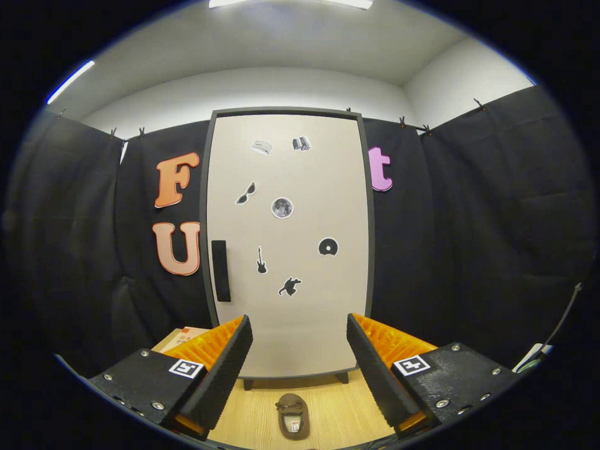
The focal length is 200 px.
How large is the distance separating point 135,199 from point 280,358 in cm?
110.7

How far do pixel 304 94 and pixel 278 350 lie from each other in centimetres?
140.8

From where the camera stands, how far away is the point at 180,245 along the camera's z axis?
0.862 m

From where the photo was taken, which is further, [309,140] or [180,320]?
[180,320]

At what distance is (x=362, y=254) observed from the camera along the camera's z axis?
0.407 meters

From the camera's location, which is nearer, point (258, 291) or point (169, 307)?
point (258, 291)

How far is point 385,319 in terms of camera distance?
39.02 inches

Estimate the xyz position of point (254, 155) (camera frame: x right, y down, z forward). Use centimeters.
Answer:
(-9.4, -16.6, 39.4)

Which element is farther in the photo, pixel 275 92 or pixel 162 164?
pixel 275 92

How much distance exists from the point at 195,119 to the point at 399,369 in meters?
1.376

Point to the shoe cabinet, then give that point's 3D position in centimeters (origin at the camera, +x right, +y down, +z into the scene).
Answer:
(289, 244), at (-2.0, 4.2, 39.5)

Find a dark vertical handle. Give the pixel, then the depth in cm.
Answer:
(220, 270), 35.5 cm

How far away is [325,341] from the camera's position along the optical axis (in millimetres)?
395

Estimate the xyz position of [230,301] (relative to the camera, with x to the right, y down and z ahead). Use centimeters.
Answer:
(-13.5, 16.9, 35.5)

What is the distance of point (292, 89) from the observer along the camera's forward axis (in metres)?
1.023

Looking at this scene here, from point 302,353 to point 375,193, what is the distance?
2.987ft

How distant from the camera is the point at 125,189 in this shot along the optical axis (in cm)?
83.1

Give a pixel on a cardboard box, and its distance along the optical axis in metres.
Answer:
(180, 338), 0.544 metres

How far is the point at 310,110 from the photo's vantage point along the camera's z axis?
16.23 inches

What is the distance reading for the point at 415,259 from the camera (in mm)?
1005

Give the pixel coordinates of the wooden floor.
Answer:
[330,407]
